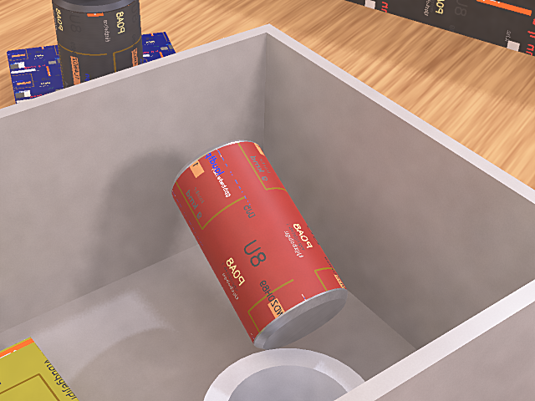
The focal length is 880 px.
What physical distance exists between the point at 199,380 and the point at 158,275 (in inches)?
4.28

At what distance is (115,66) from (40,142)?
224 mm

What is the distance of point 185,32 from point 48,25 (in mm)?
155

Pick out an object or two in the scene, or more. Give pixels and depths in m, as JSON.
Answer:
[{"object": "can", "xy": [257, 244], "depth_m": 0.525}]

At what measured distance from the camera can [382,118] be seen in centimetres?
55.3

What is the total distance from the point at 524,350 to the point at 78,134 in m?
0.306

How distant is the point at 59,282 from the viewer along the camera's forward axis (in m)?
0.627

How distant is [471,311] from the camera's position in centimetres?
55.0

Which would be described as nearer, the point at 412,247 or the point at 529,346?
the point at 529,346

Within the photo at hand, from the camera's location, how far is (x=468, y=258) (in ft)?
1.753

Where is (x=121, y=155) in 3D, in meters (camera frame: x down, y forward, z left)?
(-0.031, 0.601, 0.100)

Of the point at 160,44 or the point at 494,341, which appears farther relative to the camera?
the point at 160,44

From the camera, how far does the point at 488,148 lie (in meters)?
0.820

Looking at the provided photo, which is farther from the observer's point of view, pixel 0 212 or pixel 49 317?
pixel 49 317

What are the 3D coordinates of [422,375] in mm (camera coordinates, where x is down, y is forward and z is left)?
(76, 381, -67)

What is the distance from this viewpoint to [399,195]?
1.861 ft

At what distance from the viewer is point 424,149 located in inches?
20.94

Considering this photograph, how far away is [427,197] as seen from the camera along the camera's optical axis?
1.789 ft
